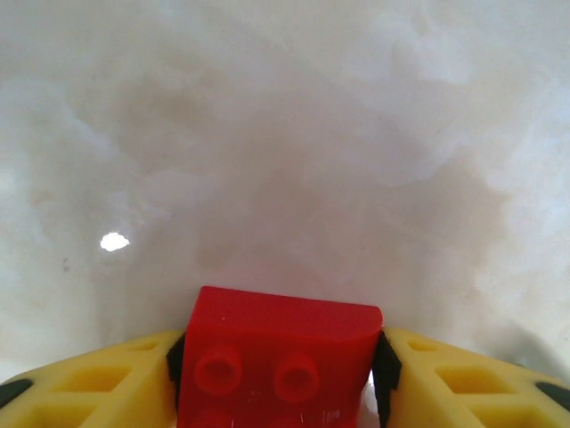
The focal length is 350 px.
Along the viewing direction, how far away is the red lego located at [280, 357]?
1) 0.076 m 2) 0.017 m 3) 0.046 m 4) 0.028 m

1)

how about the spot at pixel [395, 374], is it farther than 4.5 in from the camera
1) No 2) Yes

1)

